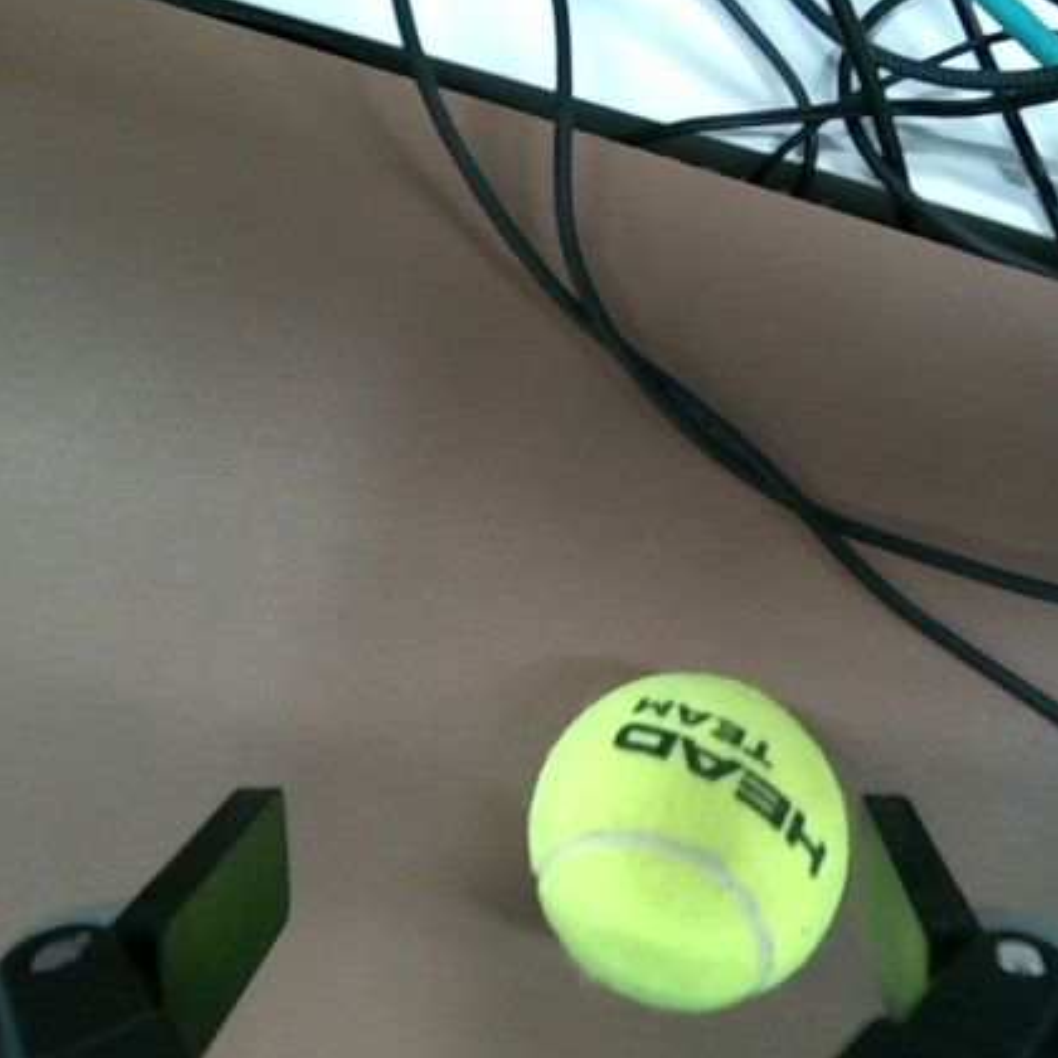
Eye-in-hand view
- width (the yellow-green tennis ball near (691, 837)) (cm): 6.5
